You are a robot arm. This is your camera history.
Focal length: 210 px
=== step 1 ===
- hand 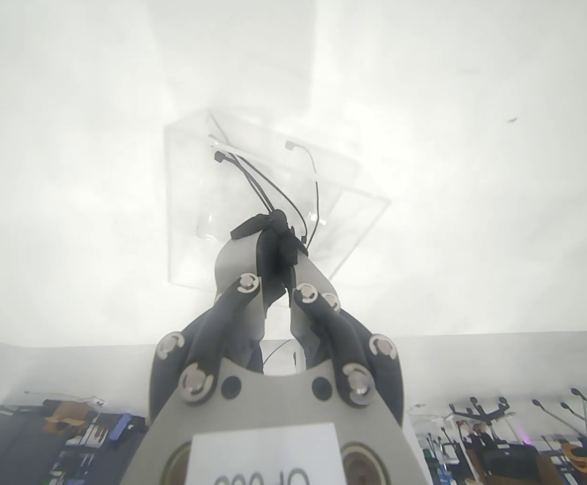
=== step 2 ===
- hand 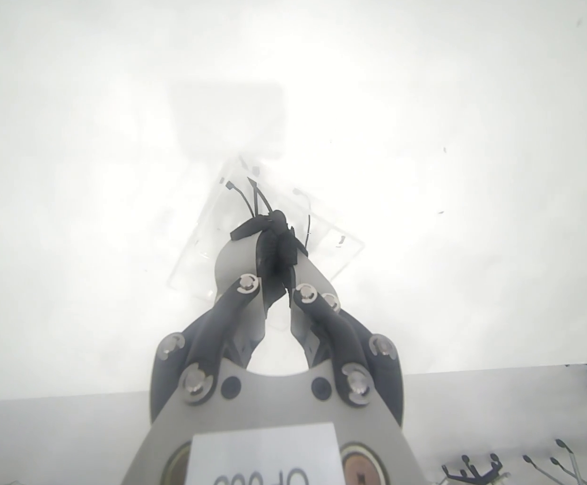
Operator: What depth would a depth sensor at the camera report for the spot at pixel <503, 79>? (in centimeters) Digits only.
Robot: 13.0
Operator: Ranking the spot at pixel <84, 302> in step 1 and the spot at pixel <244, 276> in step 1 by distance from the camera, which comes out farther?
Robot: spot at pixel <84, 302> in step 1
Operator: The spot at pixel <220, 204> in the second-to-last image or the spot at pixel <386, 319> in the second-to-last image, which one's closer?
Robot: spot at pixel <220, 204> in the second-to-last image
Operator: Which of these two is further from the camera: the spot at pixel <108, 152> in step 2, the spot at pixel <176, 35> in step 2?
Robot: spot at pixel <108, 152> in step 2
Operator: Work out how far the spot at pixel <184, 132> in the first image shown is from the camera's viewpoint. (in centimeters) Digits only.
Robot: 10.8
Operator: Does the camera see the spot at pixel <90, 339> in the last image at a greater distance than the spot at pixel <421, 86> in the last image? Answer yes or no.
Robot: yes
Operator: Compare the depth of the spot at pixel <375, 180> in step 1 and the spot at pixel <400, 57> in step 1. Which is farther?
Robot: spot at pixel <375, 180> in step 1
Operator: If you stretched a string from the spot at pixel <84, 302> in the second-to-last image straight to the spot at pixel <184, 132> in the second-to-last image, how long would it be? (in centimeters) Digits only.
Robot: 22.5
